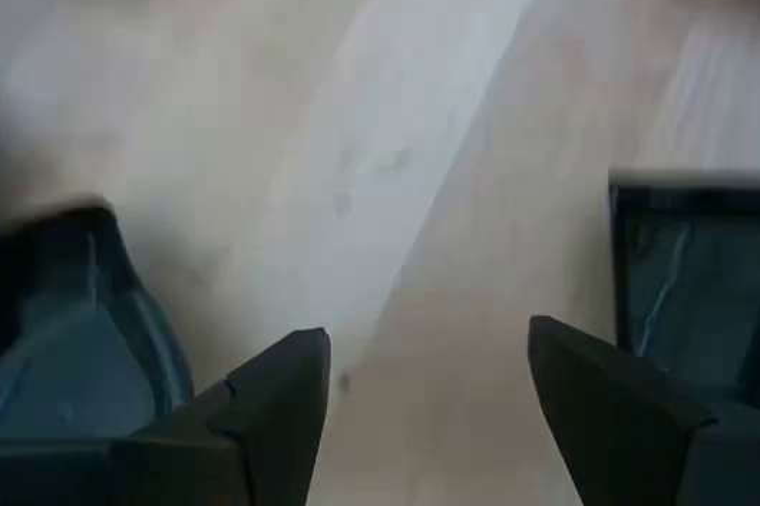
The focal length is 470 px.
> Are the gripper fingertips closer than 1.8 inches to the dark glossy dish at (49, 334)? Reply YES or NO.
NO
